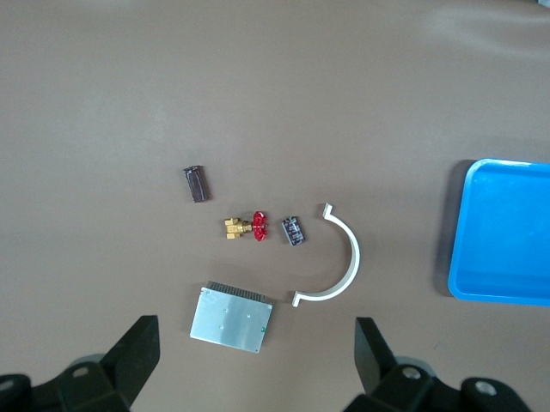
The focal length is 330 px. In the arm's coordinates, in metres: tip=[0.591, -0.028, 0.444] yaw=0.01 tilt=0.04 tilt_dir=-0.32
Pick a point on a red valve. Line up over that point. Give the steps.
Red valve: pixel (259, 221)
Spot straight below the gripper: (262, 221)
Gap right in the picture ≈ -0.006 m
Gap up in the picture ≈ 0.002 m
Picture right, in the arm's axes = (cos(yaw), sin(yaw)) = (cos(0.01), sin(0.01)) = (1.000, 0.010)
Picture up, in the arm's axes = (-sin(yaw), cos(yaw)) = (-0.010, 1.000)
Move = gap right × picture right + gap up × picture up = -0.006 × (1.000, 0.010) + 0.002 × (-0.010, 1.000) = (-0.006, 0.002) m
Target = tip + move = (0.591, -0.028) + (-0.006, 0.002) = (0.585, -0.026) m
Distance to move = √((-0.006)² + 0.002²) = 0.006 m
Lined up to begin with (within 0.02 m)? 0.006 < 0.02, so yes
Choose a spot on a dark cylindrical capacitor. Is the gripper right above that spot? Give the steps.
Dark cylindrical capacitor: pixel (193, 173)
Spot straight below the gripper: (262, 221)
Gap right in the picture ≈ -0.116 m
Gap up in the picture ≈ 0.085 m
Picture right, in the arm's axes = (cos(yaw), sin(yaw)) = (cos(0.01), sin(0.01)) = (1.000, 0.010)
Picture up, in the arm's axes = (-sin(yaw), cos(yaw)) = (-0.010, 1.000)
Move = gap right × picture right + gap up × picture up = -0.116 × (1.000, 0.010) + 0.085 × (-0.010, 1.000) = (-0.117, 0.084) m
Target = tip + move = (0.591, -0.028) + (-0.117, 0.084) = (0.474, 0.056) m
Distance to move = √((-0.117)² + 0.084²) = 0.144 m
Lined up (within 0.02 m)? 0.144 ≥ 0.02, so no
